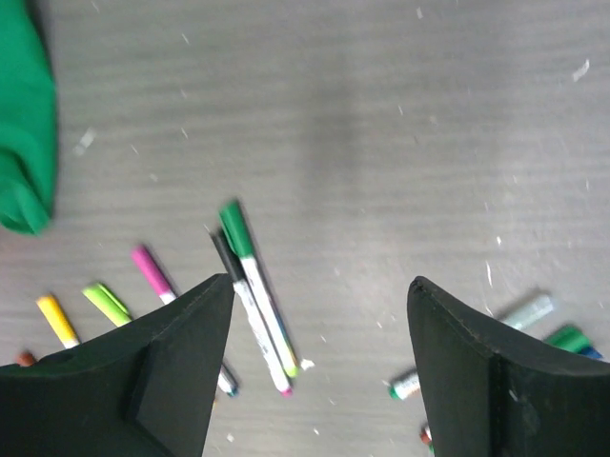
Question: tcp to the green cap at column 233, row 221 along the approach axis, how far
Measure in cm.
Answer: approx. 11.6 centimeters

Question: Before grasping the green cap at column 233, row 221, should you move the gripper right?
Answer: no

